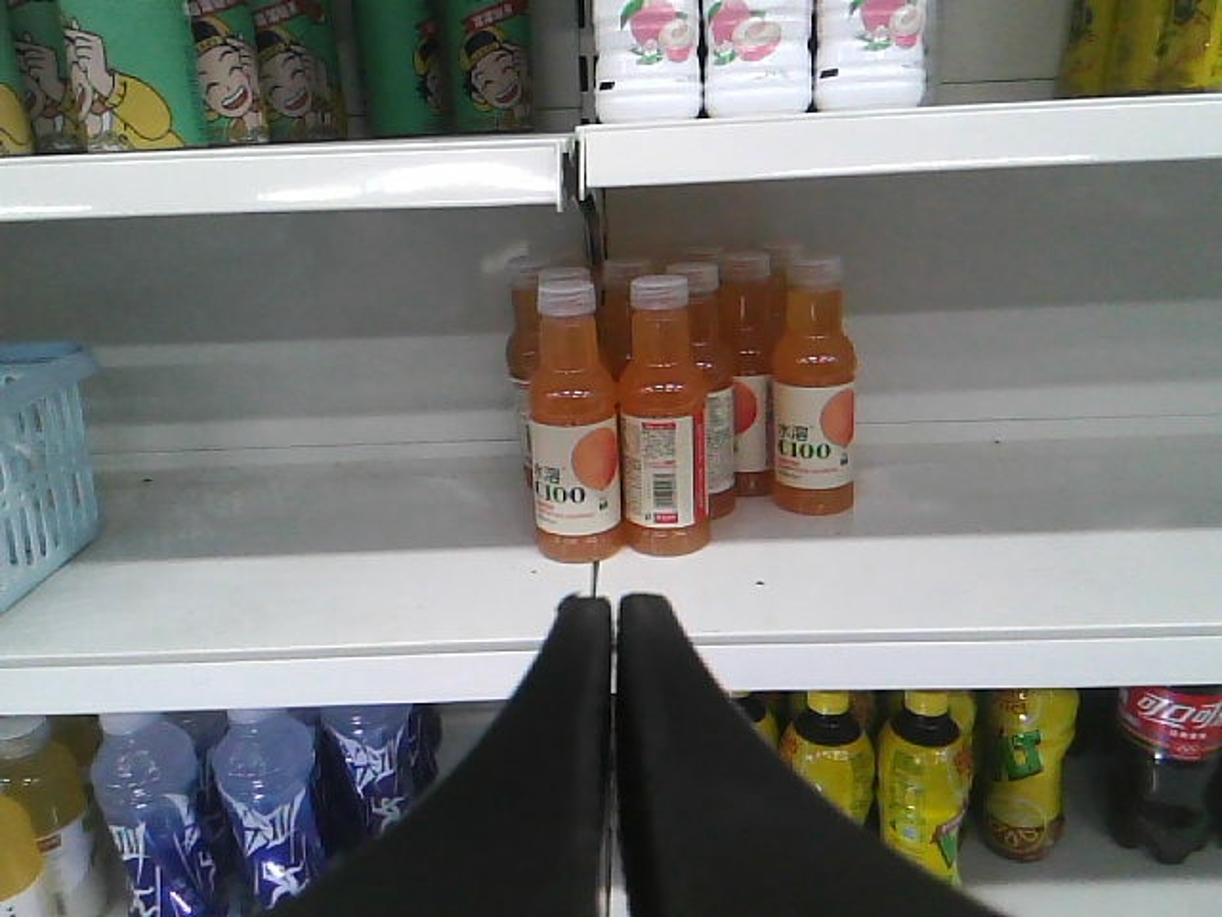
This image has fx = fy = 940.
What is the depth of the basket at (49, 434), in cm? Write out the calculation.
True size ≈ 17.7 cm
Edge pixels: (49, 342), (49, 575)
Apparent size = 575 - 342 = 233 px
Distance from the camera = focal length × true size / apparent size = 940 × 17.7 / 233 = 71.4 cm
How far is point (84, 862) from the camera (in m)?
0.732
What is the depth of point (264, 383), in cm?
88.6
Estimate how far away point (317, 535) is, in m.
0.739
